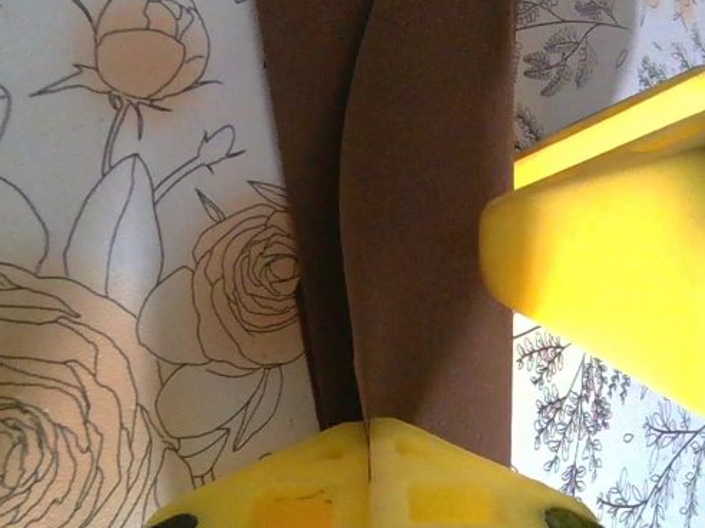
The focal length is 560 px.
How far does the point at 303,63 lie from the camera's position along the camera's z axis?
0.10m

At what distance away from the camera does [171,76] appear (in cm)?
8.1

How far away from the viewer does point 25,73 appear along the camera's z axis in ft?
0.23

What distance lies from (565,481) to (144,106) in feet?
0.42

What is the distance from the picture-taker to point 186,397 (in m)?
0.08

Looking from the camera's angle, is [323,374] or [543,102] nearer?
[323,374]

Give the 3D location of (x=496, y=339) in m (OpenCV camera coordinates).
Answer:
(0.030, 0.016, 0.116)

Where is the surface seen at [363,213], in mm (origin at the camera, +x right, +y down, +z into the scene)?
(2, -9, 100)

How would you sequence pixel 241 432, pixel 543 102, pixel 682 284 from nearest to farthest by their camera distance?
pixel 682 284 → pixel 241 432 → pixel 543 102

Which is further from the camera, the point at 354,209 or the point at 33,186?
the point at 354,209

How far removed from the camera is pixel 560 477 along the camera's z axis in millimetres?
138

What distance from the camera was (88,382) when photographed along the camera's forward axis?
7.3cm

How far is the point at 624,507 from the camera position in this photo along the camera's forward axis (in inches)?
6.19

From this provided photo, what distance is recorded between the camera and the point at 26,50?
0.229 ft

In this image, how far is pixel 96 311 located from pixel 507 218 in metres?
0.06

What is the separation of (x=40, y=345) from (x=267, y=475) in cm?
3.3

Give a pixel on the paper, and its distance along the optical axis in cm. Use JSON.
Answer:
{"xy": [399, 188], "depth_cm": 10.4}

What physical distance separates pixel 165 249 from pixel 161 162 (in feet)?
0.04
